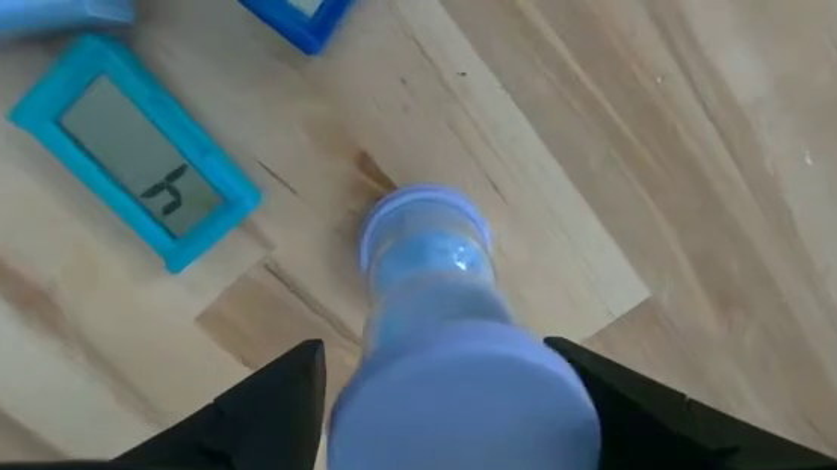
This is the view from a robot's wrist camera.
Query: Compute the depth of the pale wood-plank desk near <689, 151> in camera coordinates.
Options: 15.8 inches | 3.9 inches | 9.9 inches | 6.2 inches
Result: 6.2 inches
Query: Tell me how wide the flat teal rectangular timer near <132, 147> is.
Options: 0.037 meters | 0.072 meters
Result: 0.037 meters
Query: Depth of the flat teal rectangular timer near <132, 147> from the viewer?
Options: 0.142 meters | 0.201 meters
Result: 0.142 meters
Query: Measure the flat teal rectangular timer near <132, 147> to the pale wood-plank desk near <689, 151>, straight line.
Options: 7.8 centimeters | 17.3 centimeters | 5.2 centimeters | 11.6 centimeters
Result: 17.3 centimeters
